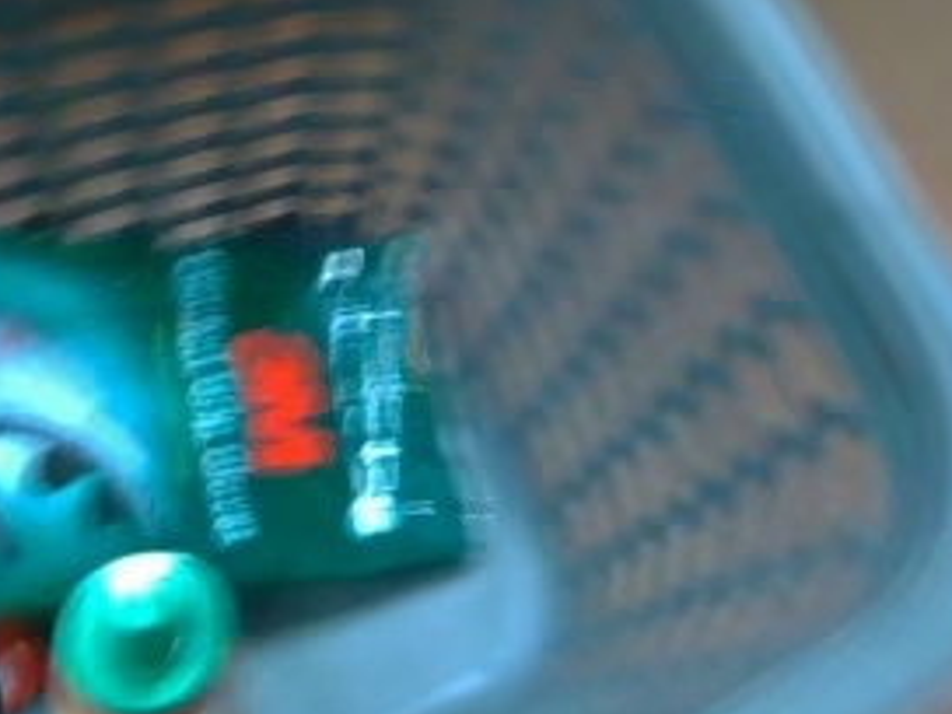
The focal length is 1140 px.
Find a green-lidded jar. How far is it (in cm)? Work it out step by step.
Location: (148, 621)
Opposite edges: (54, 670), (229, 670)
Apparent span = 229 - 54 = 175 px
Actual span ≈ 4.8 cm
Distance from the camera = focal length × actual span / apparent span = 1140 × 4.8 / 175 = 31.3 cm
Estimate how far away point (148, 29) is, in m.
0.370
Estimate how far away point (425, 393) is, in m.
0.479
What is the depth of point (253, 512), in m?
0.410
